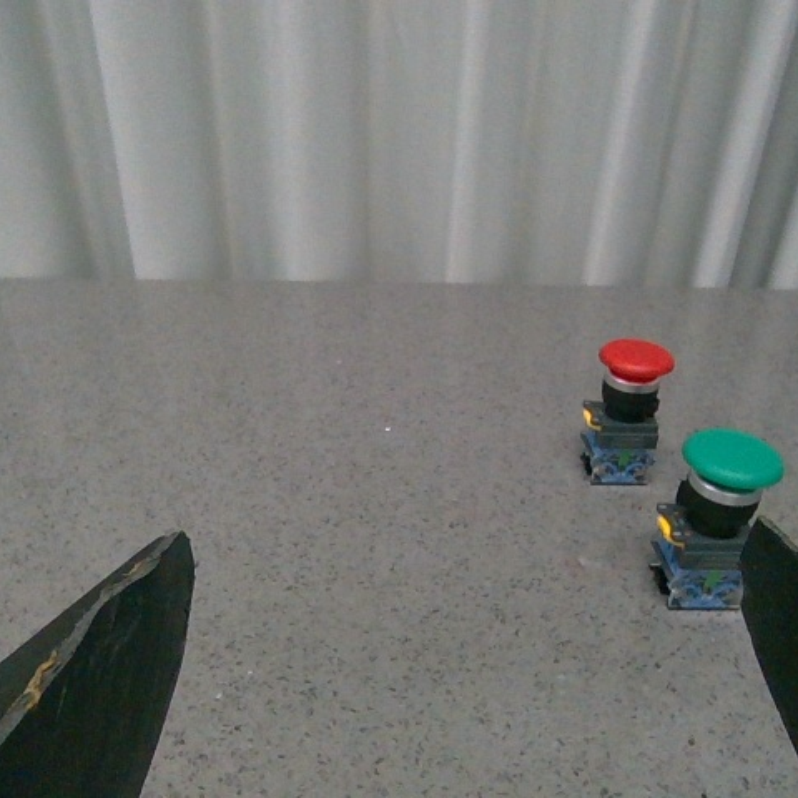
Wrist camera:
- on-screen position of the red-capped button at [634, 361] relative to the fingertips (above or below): above
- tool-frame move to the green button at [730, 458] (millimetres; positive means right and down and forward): (127, 81, 143)
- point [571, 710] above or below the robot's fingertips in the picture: below
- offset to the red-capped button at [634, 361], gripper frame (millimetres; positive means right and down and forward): (114, 80, 229)
